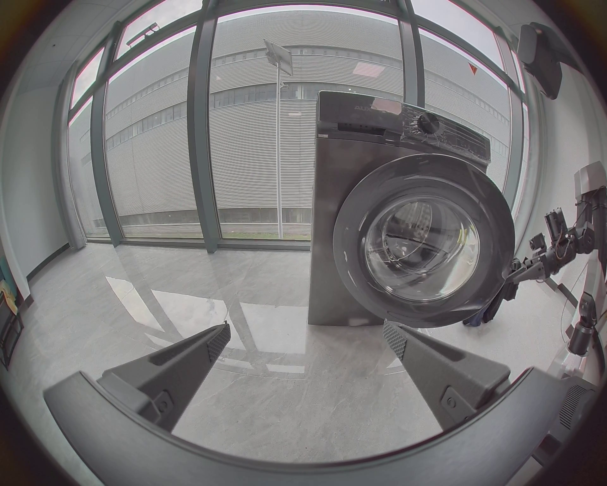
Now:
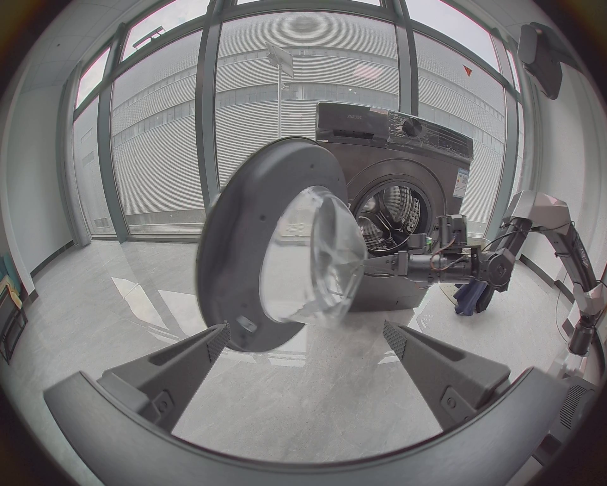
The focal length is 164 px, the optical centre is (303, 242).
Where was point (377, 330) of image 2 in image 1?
[382, 346]
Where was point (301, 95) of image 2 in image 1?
[300, 94]
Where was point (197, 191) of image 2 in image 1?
[192, 192]
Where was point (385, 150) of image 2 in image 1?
[397, 149]
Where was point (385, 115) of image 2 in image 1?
[398, 107]
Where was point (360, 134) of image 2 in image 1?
[369, 129]
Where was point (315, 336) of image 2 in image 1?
[315, 354]
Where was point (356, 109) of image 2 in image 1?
[365, 100]
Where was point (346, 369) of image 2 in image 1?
[349, 391]
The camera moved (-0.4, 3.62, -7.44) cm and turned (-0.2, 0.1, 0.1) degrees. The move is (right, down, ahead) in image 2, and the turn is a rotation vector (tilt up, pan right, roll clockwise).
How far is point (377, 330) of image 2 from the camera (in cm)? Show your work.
Same point in image 1: (382, 346)
Lens distortion: too large to triangulate
Depth by eye ≈ 65.7 cm
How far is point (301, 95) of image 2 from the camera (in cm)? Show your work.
Same point in image 1: (300, 94)
Lens distortion: too large to triangulate
Depth by eye ≈ 90.7 cm
